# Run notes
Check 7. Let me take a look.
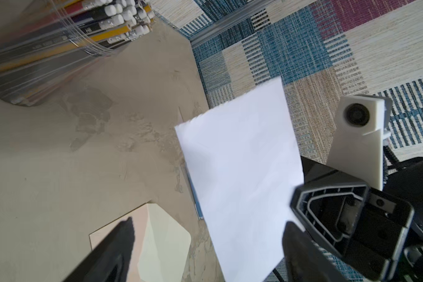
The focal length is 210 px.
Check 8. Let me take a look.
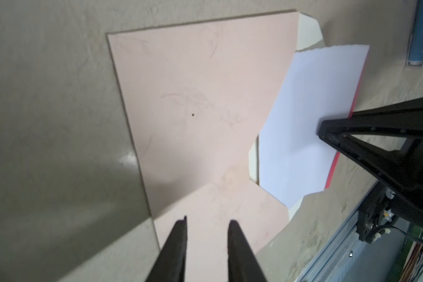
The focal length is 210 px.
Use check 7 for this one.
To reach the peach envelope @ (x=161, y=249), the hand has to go left.
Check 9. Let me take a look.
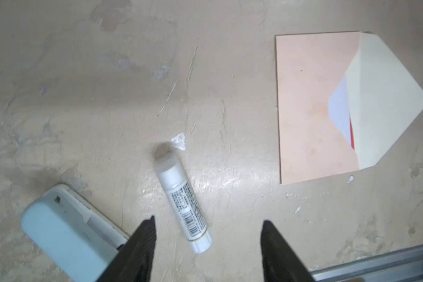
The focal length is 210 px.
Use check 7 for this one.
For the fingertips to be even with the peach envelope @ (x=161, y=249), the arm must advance 17.2 centimetres.
